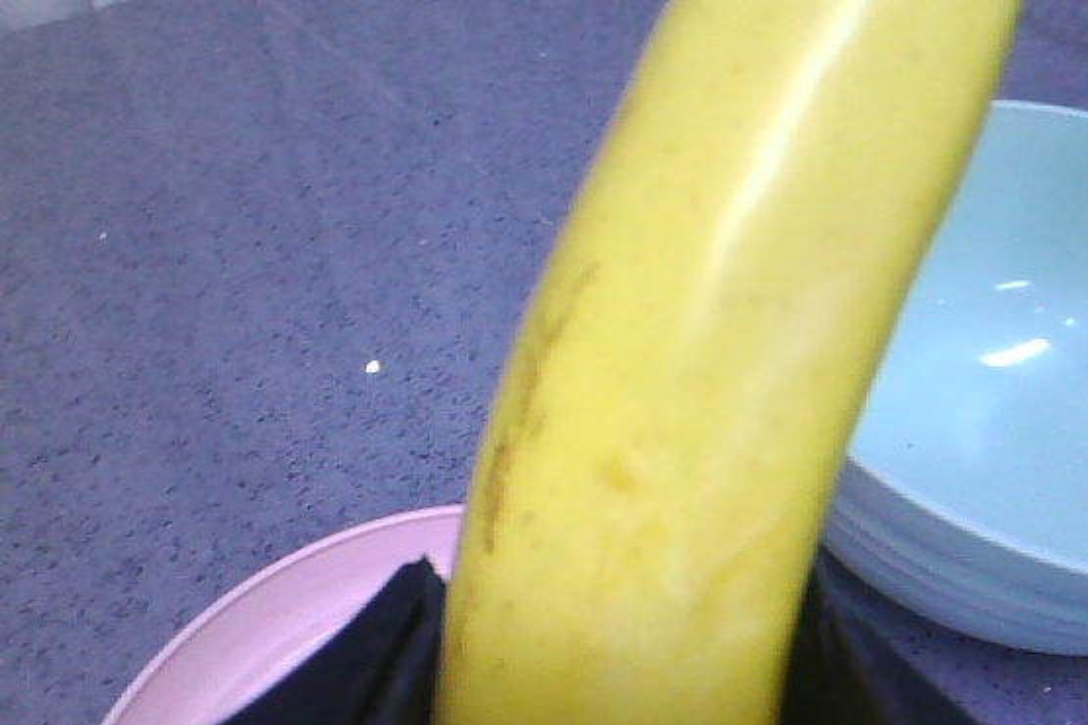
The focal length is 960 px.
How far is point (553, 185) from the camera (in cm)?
45.7
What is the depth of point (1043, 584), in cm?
21.5
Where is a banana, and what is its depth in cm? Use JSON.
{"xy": [773, 177], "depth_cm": 9.2}
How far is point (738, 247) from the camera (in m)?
0.092
